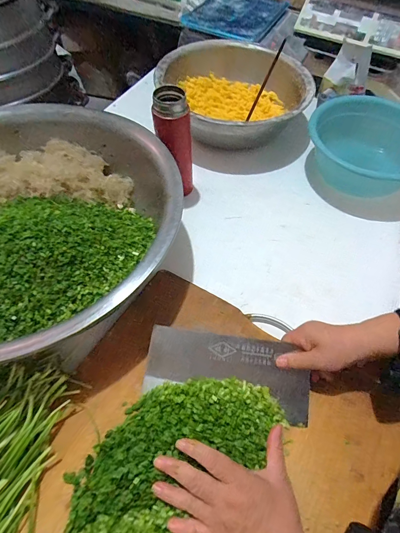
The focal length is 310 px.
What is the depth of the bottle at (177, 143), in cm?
57.5
